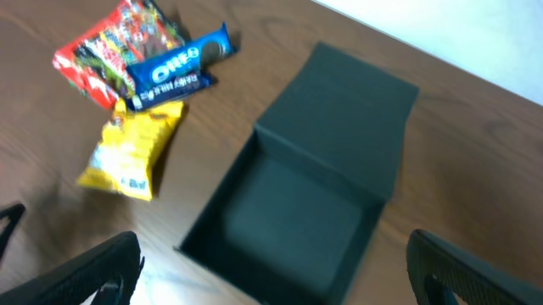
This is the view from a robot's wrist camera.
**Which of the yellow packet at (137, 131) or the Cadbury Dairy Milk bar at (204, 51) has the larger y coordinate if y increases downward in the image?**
The yellow packet

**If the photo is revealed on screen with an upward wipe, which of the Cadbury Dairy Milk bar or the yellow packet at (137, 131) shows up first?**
The yellow packet

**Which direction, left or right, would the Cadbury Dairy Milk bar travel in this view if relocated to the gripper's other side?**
Right

